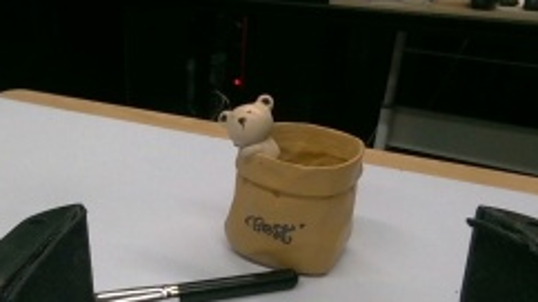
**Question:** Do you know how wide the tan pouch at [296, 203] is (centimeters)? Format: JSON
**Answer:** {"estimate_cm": 7.2}

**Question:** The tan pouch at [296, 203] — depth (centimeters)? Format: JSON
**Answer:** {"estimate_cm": 28.1}

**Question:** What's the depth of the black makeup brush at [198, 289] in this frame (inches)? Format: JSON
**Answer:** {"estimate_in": 11.0}

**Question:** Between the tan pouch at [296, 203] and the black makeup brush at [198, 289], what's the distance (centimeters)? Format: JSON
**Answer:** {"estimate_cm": 7.6}

